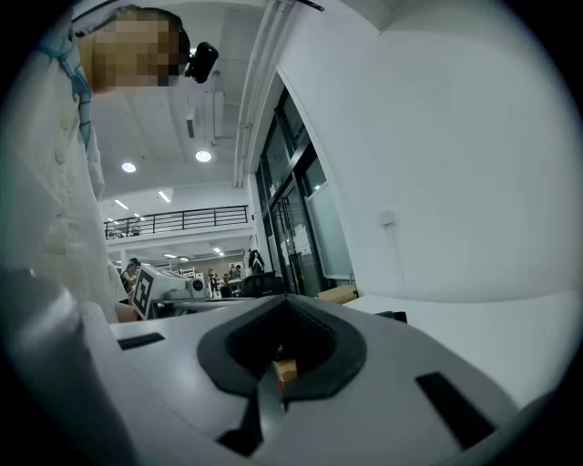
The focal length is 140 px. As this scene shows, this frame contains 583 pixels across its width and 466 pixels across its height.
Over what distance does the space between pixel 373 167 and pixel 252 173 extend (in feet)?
16.689

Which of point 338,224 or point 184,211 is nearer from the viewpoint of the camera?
point 338,224

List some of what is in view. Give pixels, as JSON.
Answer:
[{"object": "bag", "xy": [391, 316]}]

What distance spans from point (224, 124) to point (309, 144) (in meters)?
3.473

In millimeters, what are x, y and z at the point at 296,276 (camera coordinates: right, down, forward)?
(183, 992, 2699)

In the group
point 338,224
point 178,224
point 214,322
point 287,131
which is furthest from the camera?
point 178,224

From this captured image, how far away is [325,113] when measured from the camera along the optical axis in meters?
1.102

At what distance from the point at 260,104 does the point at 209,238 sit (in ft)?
14.963

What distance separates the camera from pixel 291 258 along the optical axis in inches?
111.33

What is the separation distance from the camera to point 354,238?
1.006 meters

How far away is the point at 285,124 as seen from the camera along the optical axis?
2.778 meters

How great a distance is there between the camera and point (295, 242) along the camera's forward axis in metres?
2.810

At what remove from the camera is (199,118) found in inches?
116.85

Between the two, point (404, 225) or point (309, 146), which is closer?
point (404, 225)

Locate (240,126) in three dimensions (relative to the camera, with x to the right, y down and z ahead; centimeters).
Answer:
(-137.0, -300.0, 339.6)

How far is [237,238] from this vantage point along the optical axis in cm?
505.9

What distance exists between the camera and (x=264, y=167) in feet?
13.804

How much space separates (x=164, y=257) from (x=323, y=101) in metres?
6.608
